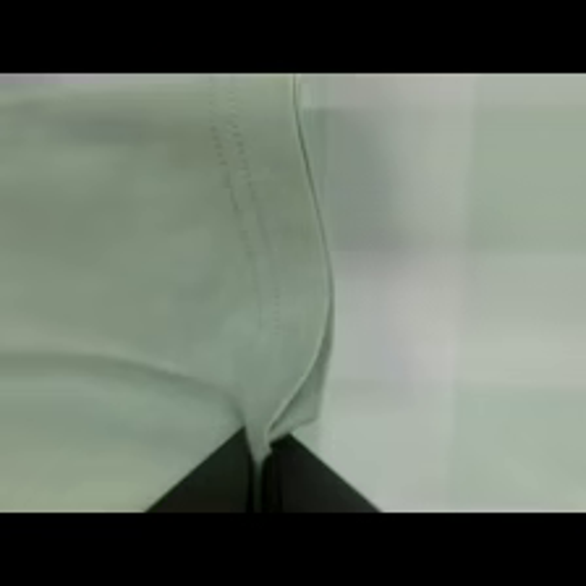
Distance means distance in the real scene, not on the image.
The spot at pixel x=349, y=202 and the spot at pixel x=527, y=231 sit about 5.3 cm from each other.
The distance between the lens and the spot at pixel x=485, y=296 is 18.4 cm.
The distance from the camera to the spot at pixel x=464, y=121 is 17.3 cm.
The spot at pixel x=474, y=231 is at a depth of 18.0 cm.
Relative to the camera, the spot at pixel x=563, y=438 sits at a depth of 19.0 cm.
From the spot at pixel x=563, y=438 to the spot at pixel x=464, y=121 it is 10.3 cm.
